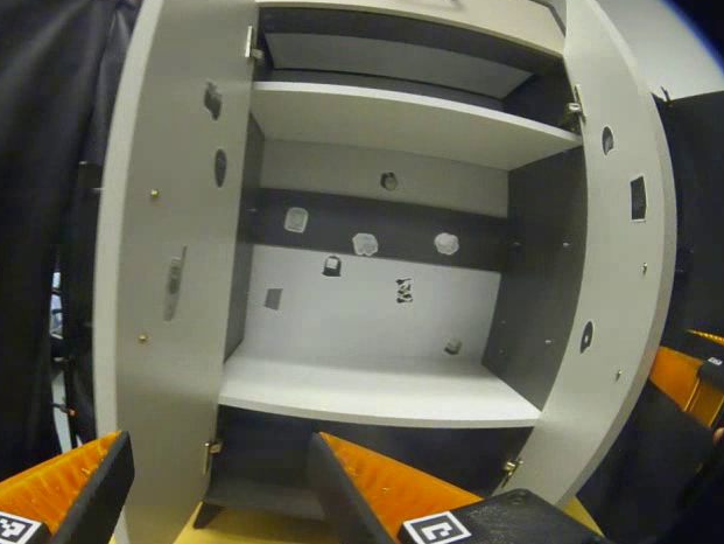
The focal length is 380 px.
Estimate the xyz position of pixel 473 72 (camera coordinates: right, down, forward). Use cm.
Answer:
(24.3, -39.7, 57.9)

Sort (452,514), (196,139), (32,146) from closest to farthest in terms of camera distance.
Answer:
1. (452,514)
2. (196,139)
3. (32,146)

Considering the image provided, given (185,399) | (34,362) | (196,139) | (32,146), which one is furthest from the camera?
(34,362)

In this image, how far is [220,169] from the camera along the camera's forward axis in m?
0.311

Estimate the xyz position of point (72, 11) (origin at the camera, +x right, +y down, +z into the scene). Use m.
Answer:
(-0.580, -0.735, 0.468)

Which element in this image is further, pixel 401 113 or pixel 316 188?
pixel 316 188

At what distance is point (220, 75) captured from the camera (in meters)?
0.277

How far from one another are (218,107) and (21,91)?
1.756 feet

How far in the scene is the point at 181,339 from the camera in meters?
0.258

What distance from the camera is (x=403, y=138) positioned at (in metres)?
0.591

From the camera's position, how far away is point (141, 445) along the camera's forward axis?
195mm

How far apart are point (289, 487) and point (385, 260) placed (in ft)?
1.492

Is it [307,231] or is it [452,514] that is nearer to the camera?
[452,514]

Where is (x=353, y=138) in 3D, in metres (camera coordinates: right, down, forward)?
(0.000, -0.259, 0.613)

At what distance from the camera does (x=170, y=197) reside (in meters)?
0.209

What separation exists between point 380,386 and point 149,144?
0.454 metres

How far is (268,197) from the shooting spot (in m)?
0.652

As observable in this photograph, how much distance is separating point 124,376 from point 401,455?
0.563m

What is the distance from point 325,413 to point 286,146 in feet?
1.715

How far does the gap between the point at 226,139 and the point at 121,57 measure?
0.705 m

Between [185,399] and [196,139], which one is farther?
[185,399]

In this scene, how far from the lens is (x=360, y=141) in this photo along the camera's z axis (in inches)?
24.96

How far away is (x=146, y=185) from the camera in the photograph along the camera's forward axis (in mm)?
172
